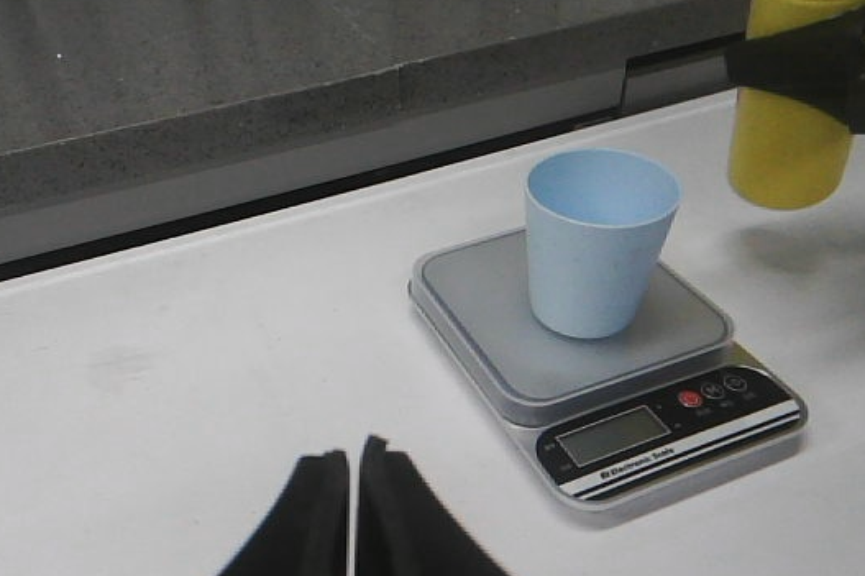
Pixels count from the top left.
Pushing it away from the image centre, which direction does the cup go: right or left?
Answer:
right
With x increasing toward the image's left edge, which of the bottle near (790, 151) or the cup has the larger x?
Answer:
the cup
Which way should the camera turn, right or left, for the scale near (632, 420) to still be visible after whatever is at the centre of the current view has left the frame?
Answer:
right
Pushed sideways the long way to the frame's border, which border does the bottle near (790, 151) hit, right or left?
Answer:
left
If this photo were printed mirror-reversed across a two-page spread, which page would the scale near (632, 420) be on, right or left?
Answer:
left
